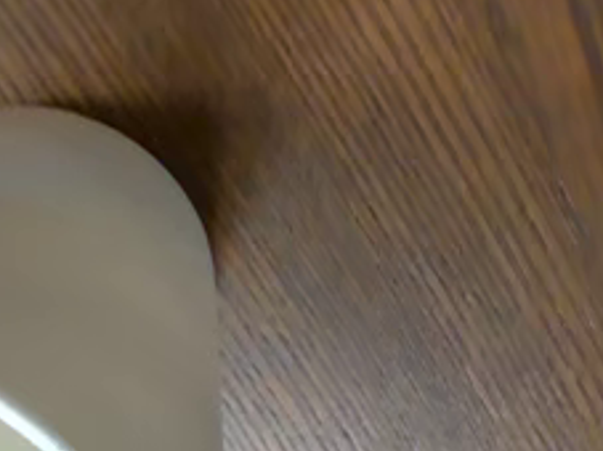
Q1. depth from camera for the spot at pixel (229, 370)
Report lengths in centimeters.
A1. 15.5 centimeters

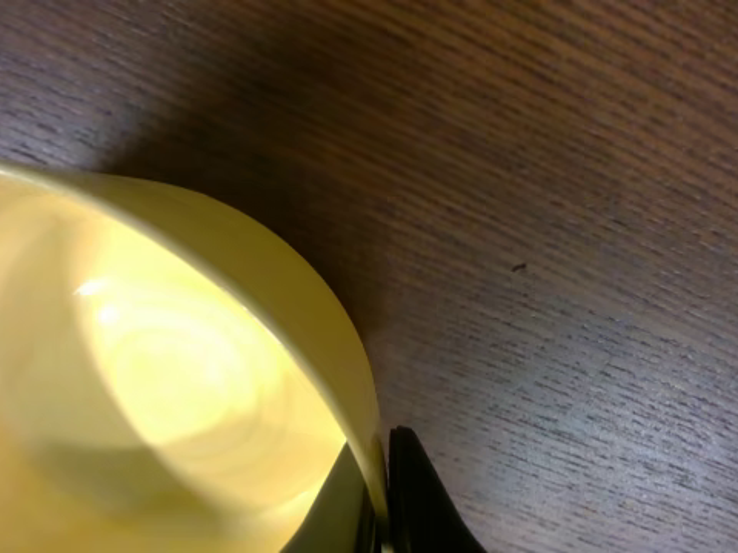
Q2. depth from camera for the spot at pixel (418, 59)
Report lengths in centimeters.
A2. 8.9 centimeters

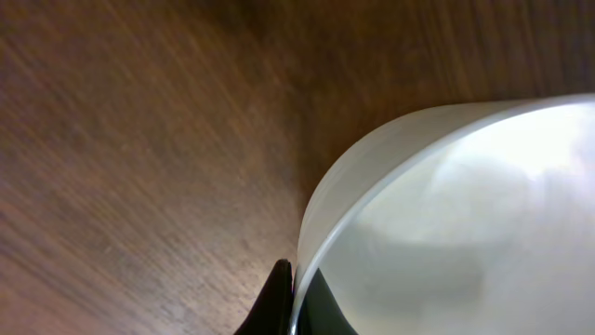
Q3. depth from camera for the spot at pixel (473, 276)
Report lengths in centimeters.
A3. 13.1 centimeters

